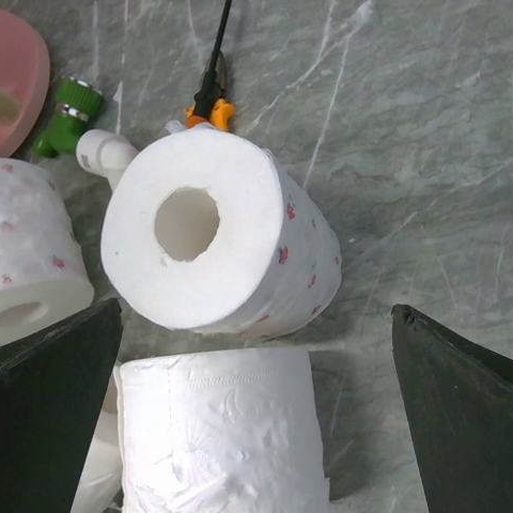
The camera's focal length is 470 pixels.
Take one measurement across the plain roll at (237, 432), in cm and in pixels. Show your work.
Physical size ≈ 10.7 cm
Edge pixels: (121, 440), (318, 428)
Apparent size = √((318 − 121)² + (440 − 428)²) = 197 px
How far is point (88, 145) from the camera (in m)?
0.375
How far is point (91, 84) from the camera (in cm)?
45.7
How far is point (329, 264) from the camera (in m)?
0.296
